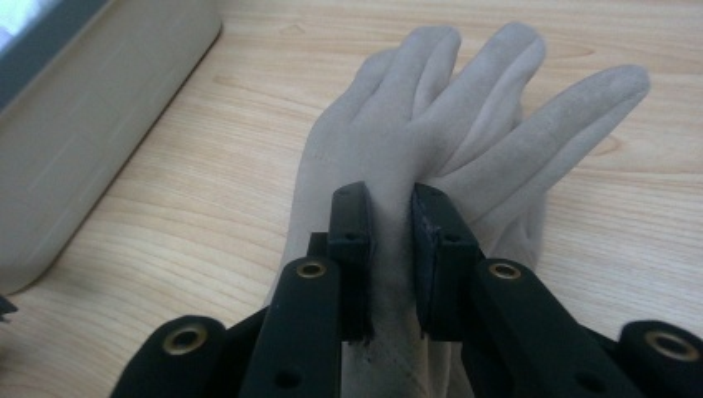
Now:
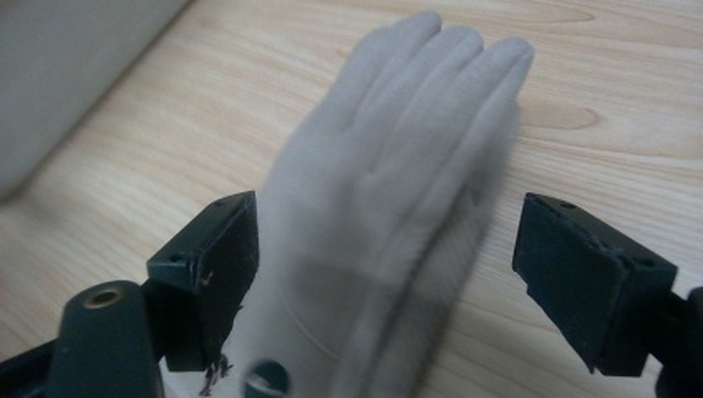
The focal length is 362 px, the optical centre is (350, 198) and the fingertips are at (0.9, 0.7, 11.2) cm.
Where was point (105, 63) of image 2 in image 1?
[128, 130]
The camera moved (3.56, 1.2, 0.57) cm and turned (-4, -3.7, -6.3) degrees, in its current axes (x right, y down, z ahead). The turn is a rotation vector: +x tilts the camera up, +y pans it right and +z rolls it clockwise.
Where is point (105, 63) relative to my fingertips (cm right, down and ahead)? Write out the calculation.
Same point in image 1: (128, 130)
Lens distortion: small
With the camera's turn undone = (128, 130) rotated by (4, 3.7, 6.3) degrees = (165, 84)
Shift in x = 165 - 105 = 60 px
Pixels from centre = 165 - 350 = -185 px
Depth = (focal length * move right - pixels from centre * move ahead) / shift = (362 * 3.56 - (-185) * 0.57) / 60 = (1288.72 - (-105.45)) / 60 = 1394.17 / 60 = 23.2 cm
Right of the camera ≈ -15.9 cm
Down from the camera ≈ -8.8 cm
Offset = (right, down, depth) - fingertips = (-15.9, -8.8, 23.2) - (0.9, 0.7, 11.2) = (-16.8, -9.5, 12.0) cm
If I closed now, would that point be between the fingertips? no
